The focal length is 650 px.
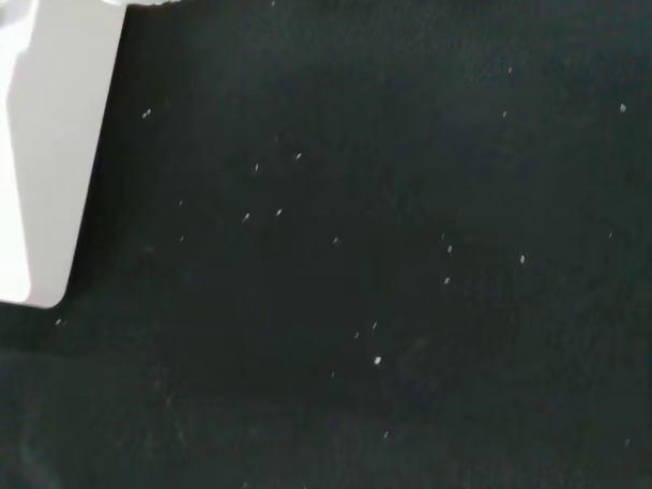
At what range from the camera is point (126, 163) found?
0.264 metres

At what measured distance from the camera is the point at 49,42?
0.753 feet

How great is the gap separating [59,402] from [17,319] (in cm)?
3.9

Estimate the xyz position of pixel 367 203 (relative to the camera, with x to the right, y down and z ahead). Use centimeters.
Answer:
(1.5, -1.5, 23.6)

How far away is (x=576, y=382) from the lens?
20.8 centimetres

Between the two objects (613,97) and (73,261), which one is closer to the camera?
(613,97)

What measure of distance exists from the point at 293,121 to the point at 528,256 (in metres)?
0.100

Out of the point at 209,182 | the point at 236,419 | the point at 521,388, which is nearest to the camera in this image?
the point at 521,388

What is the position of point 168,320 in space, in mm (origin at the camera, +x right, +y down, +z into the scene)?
(-59, 29, 247)

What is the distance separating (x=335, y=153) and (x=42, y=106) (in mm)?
104

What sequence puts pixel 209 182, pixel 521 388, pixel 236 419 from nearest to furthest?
pixel 521 388, pixel 236 419, pixel 209 182

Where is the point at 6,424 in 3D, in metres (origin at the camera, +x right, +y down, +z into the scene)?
(-0.122, 0.069, 0.254)

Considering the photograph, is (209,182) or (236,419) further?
(209,182)

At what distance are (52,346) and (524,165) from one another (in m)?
0.189

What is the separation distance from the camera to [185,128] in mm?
261

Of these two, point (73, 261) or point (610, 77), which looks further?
point (73, 261)

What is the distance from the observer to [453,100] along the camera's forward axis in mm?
236

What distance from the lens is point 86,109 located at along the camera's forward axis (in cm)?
25.1

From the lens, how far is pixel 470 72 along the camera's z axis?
0.236m

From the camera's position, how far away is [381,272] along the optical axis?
230mm

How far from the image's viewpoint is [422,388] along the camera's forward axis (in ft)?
0.719

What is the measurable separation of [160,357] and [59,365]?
0.042 m

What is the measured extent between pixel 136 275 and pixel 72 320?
31 mm
